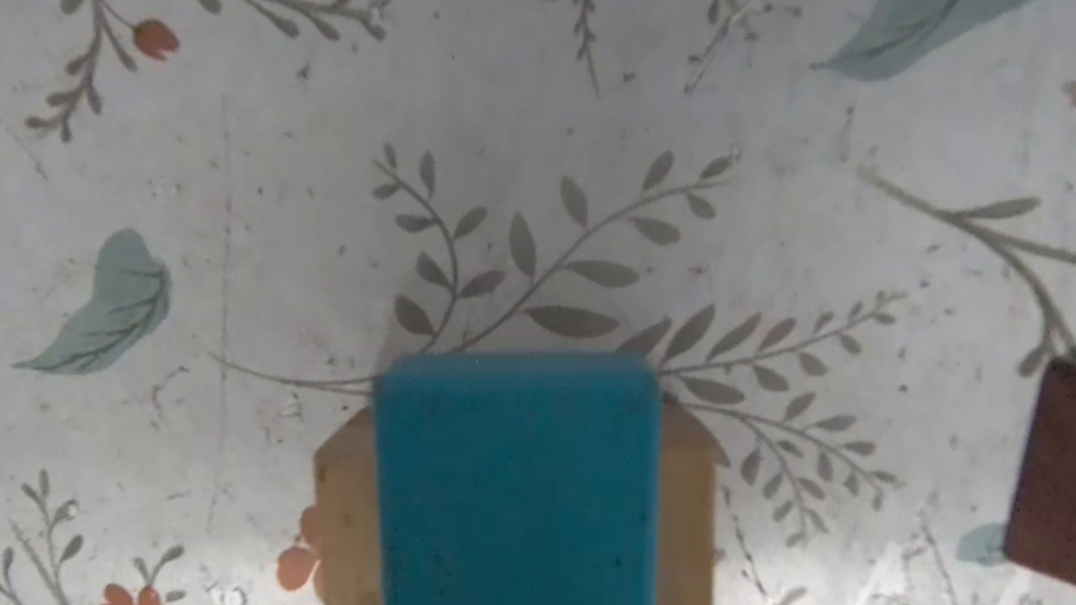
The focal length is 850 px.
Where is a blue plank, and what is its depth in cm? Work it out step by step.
Position in the image: (512, 440)
Opposite edges: (382, 562), (654, 551)
Span in pixels = sqrt((654 - 382)**2 + (562 - 551)**2) = 272 px
Actual span ~ 2.9 cm
Distance from the camera = focal length * actual span / span in pixels = 850 * 2.9 / 272 = 9.1 cm
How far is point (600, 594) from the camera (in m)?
0.09
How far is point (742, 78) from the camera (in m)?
0.12
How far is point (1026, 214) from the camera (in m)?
0.12
